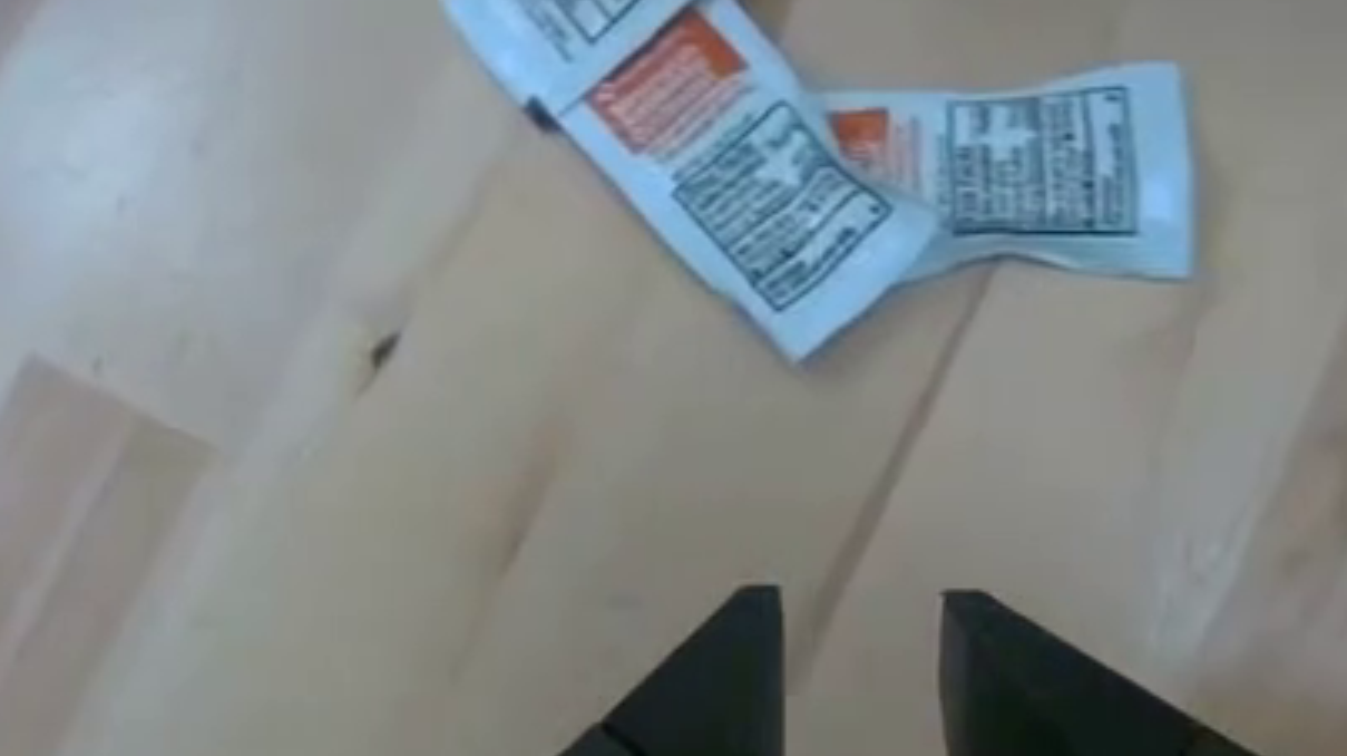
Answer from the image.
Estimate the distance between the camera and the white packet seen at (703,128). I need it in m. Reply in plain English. The range from the camera to the white packet seen at (703,128) is 0.154 m.
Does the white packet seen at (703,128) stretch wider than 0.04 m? No.
